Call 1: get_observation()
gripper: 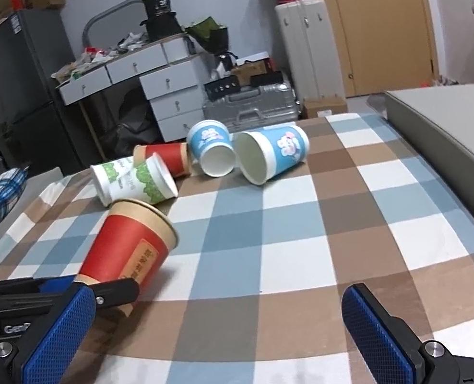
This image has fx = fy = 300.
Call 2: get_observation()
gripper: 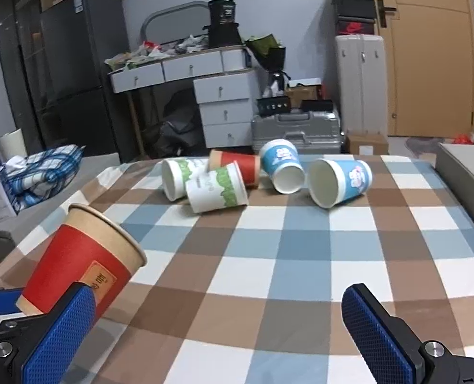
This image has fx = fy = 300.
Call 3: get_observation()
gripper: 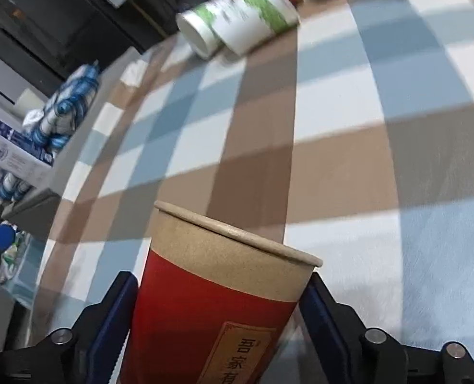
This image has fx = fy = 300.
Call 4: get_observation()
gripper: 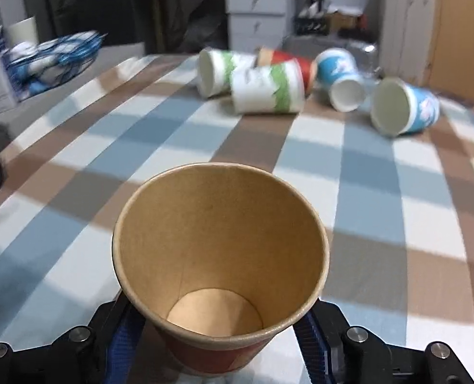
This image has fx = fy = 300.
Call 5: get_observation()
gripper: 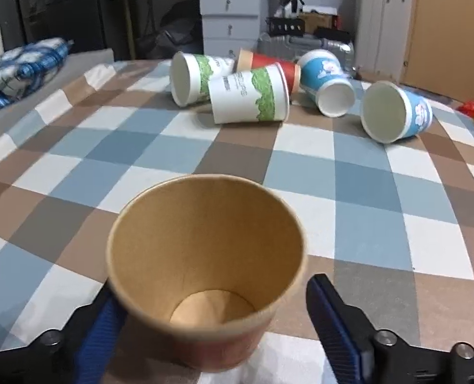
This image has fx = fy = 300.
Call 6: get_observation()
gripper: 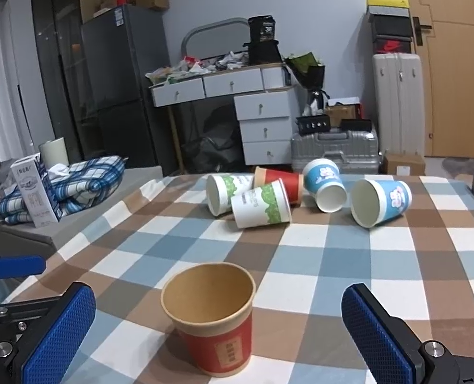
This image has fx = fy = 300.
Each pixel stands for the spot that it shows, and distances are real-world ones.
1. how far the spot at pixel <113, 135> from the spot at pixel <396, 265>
226.8 centimeters
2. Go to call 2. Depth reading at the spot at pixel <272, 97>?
154.3 centimeters
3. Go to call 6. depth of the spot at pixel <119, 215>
54.8 centimeters
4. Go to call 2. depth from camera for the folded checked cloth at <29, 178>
43.3 centimeters
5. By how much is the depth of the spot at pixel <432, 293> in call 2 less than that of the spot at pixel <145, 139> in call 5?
7.0 centimeters
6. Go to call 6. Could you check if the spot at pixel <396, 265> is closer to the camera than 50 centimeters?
yes
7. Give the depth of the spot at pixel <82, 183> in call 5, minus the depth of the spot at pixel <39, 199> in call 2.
-20.7 centimeters
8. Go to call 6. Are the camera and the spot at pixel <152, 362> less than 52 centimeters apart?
yes
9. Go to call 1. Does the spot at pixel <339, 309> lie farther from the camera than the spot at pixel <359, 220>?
no
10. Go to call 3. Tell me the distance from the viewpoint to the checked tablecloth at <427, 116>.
14.5 centimeters
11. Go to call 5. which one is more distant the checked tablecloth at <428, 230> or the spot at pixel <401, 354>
the checked tablecloth at <428, 230>
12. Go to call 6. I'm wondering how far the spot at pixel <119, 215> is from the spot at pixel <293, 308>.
39.9 centimeters
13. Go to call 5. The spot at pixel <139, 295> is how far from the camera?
11.4 centimeters
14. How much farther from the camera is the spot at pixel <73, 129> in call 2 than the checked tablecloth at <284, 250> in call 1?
175.4 centimeters
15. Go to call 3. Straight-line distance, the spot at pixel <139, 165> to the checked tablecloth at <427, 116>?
27.3 centimeters
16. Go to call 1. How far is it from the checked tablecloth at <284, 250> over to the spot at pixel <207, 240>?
8.6 centimeters
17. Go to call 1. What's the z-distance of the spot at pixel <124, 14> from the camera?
174.1 centimeters
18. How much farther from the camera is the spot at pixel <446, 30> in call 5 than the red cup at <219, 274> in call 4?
127.2 centimeters
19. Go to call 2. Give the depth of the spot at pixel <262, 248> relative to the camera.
35.3 centimeters
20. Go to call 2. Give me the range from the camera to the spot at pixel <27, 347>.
5.9 centimeters
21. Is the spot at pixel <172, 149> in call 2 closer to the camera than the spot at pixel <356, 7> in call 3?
no
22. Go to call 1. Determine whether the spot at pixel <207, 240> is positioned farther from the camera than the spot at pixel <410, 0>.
no
